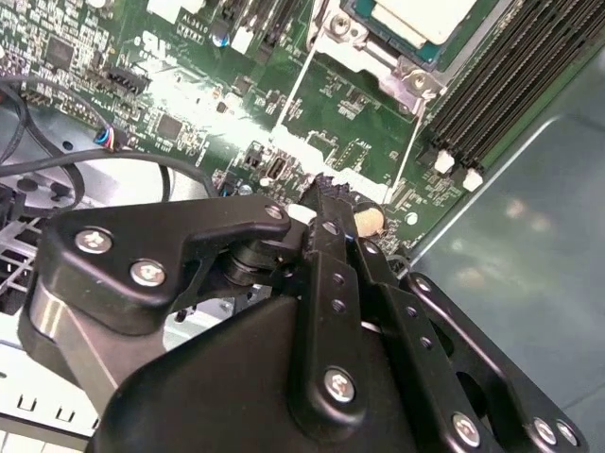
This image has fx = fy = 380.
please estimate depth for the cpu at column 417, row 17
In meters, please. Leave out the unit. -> 0.163
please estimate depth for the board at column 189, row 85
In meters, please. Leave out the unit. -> 0.185
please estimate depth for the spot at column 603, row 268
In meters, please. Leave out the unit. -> 0.178
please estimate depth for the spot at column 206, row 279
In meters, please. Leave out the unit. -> 0.106
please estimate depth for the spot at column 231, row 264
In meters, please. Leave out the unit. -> 0.112
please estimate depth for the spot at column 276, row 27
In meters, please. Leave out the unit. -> 0.168
